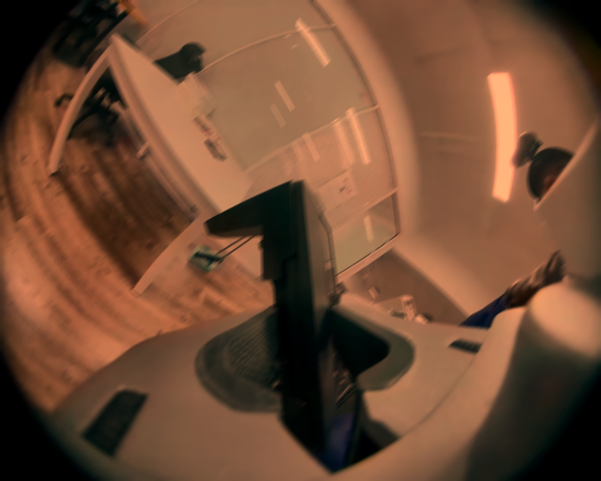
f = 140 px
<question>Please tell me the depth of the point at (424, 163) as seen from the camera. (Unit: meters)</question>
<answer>roughly 1.65 m</answer>
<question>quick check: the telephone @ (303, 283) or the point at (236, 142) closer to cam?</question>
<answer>the telephone @ (303, 283)</answer>
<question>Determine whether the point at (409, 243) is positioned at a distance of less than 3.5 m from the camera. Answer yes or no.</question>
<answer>yes</answer>
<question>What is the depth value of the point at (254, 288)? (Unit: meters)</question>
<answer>roughly 1.71 m</answer>
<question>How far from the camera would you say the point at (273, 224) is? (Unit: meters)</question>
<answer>roughly 0.11 m</answer>
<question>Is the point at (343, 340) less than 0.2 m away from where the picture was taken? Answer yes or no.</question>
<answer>yes</answer>
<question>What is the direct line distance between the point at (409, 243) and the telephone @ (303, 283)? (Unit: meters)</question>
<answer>roughly 2.99 m</answer>
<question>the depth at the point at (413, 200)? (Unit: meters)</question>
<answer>roughly 1.94 m</answer>
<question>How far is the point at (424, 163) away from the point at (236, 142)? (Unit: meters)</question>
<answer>roughly 2.57 m</answer>
